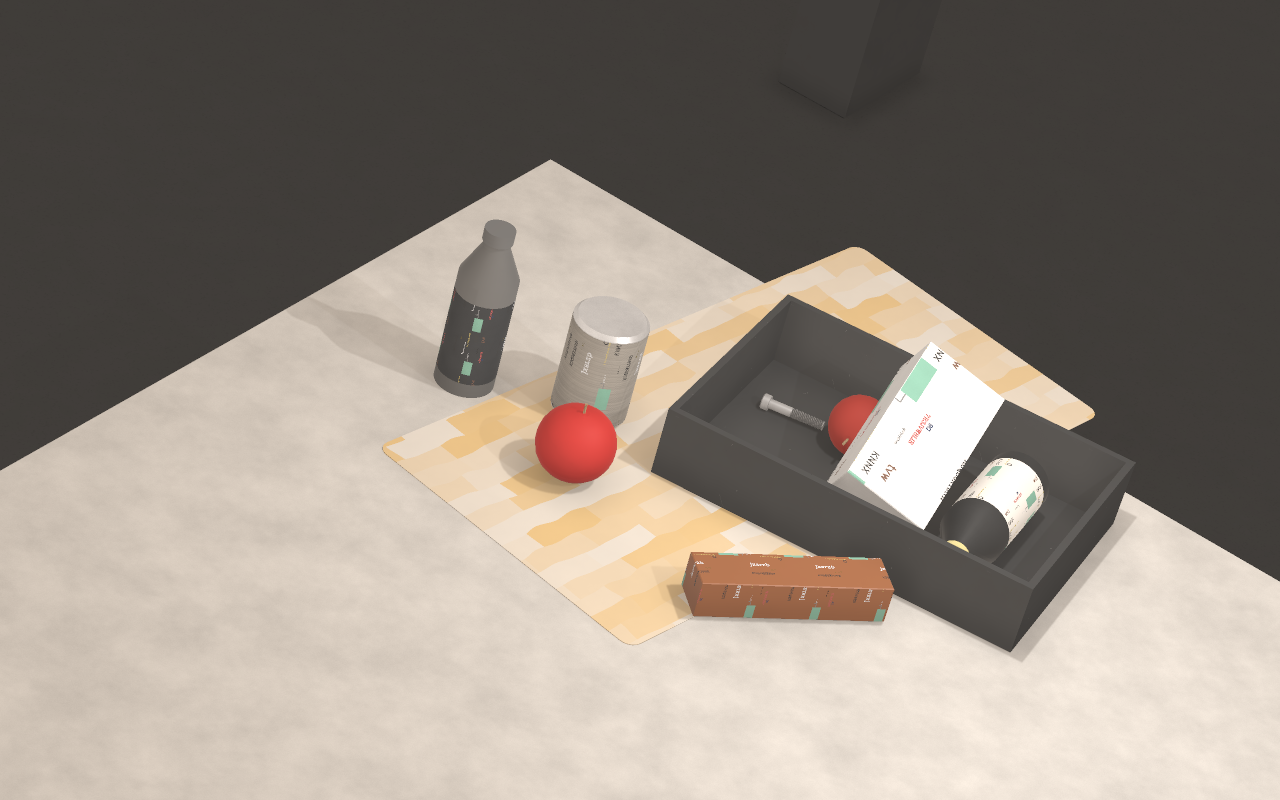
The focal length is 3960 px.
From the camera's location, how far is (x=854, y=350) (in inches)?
152.11

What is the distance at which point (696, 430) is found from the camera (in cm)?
367.3

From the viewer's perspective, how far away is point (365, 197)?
17.541 feet

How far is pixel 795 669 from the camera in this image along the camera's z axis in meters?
3.53

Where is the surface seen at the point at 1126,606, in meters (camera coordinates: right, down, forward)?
(0.456, 0.194, 3.718)

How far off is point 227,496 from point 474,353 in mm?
305

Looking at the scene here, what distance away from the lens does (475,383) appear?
12.278ft

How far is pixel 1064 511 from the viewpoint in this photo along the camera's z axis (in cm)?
381.4

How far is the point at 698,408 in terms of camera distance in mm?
3742

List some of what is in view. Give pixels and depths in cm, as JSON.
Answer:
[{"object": "bolt", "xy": [790, 412], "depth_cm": 382.7}]

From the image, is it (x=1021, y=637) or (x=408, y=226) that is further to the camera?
(x=408, y=226)

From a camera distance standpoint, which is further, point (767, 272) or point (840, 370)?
point (767, 272)

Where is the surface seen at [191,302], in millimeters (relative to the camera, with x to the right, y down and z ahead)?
(-572, -124, 5058)

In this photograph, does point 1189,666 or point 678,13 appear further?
point 678,13

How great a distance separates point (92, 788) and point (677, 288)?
3.328ft

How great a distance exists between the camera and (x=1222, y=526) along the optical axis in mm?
5172

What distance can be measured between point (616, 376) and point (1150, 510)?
0.55 m

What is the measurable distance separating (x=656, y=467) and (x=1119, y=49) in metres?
2.63
